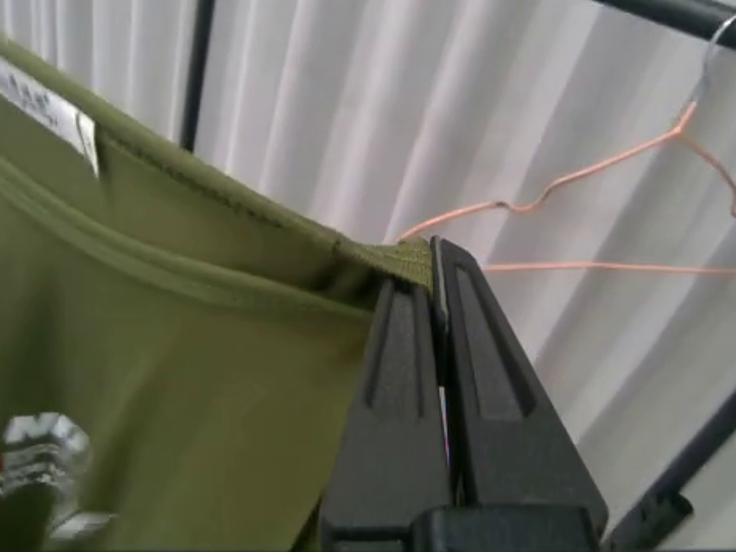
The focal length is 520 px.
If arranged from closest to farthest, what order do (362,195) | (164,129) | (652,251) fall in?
1. (652,251)
2. (362,195)
3. (164,129)

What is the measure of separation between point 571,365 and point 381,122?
0.717m

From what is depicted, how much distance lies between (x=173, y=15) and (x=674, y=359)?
5.030 feet

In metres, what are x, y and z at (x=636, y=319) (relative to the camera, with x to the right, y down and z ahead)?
(0.554, 0.090, 1.021)

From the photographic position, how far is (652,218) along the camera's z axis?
3.125 feet

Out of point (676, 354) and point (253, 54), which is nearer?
point (676, 354)

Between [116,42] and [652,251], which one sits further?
[116,42]

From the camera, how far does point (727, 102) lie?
0.835 metres

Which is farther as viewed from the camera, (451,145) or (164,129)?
(164,129)

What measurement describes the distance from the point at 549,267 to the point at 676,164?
1.037 feet

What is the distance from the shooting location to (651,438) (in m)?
1.092

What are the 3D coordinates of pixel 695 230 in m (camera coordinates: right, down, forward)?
(0.615, -0.085, 0.923)

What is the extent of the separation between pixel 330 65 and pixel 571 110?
0.597 metres

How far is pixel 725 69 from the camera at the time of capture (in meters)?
0.813

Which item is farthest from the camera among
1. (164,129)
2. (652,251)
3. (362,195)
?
(164,129)

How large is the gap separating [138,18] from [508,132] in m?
1.131

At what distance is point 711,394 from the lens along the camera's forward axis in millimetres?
992

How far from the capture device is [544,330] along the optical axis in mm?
1127

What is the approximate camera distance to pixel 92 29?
1606 mm

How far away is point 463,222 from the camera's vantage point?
47.22 inches

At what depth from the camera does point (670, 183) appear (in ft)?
3.009

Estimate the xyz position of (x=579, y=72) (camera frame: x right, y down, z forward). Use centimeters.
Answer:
(40.1, -38.6, 93.8)

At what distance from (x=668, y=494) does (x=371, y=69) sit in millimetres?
1042
